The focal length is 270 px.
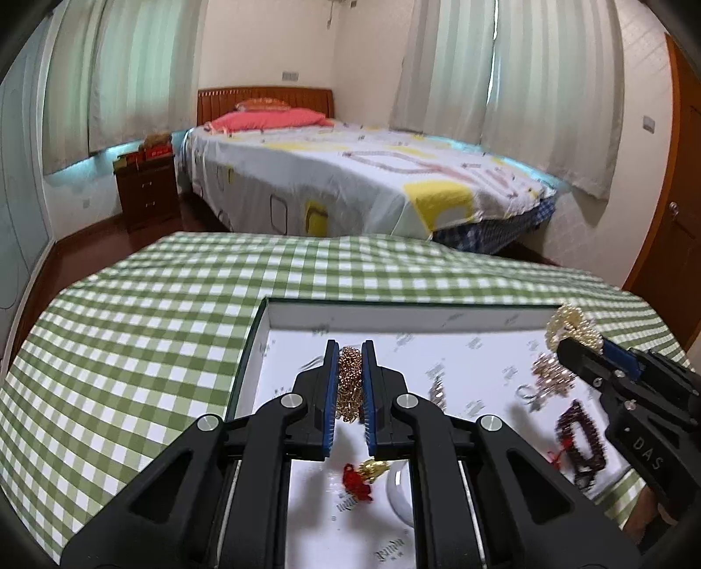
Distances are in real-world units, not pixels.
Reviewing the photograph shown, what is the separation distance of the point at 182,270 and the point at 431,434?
1.106 feet

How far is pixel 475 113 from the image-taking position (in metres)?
1.36

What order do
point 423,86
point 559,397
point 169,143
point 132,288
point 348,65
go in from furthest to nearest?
point 348,65 > point 423,86 > point 169,143 > point 132,288 > point 559,397

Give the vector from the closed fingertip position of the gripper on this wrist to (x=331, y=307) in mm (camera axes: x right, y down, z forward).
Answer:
(-17, -13, 101)

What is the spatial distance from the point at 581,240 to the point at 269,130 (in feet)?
7.02

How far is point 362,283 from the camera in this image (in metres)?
0.31

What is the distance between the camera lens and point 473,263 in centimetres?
40.8

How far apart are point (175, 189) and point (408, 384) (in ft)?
6.51

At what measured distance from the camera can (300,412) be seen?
2.87 inches

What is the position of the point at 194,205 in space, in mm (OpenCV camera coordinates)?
(-1228, -602, 1810)

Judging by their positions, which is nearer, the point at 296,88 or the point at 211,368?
the point at 211,368

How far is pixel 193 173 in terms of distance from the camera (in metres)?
1.41

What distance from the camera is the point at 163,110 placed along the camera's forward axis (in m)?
1.35

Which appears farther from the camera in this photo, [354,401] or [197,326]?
[197,326]

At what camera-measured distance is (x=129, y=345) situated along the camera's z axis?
0.635 ft

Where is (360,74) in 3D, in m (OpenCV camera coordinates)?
(0.088, -1.952, 1.977)

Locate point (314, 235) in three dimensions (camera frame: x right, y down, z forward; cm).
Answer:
(-8.4, -11.0, 61.8)

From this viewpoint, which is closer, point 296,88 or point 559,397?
point 559,397

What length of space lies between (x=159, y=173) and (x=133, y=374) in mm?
1831

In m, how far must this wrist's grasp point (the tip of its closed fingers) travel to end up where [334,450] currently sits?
0.08

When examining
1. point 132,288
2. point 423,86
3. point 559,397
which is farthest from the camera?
point 423,86

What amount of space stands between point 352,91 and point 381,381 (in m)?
2.77

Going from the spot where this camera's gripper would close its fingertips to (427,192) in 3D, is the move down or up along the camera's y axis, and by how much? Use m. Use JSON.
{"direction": "up", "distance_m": 0.193}

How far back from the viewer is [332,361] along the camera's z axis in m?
0.10

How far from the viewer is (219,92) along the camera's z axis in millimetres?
1593

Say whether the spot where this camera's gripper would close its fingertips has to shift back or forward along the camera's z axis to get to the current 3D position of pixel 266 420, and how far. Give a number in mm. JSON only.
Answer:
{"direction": "back", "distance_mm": 64}

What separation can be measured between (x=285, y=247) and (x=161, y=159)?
1729 millimetres
